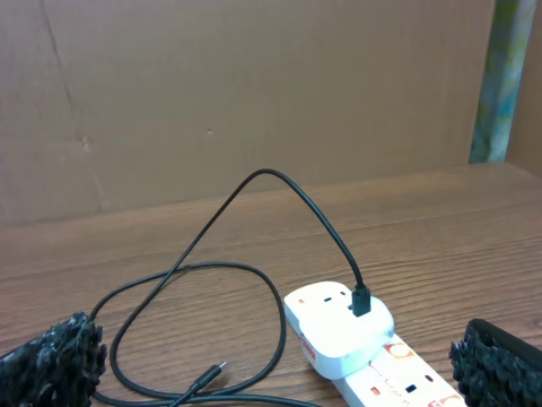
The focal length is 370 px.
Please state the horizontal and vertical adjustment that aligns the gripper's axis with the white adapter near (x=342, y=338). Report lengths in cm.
4.0 centimetres right, 12.7 centimetres down

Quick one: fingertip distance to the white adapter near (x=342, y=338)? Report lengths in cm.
About 18.5 centimetres

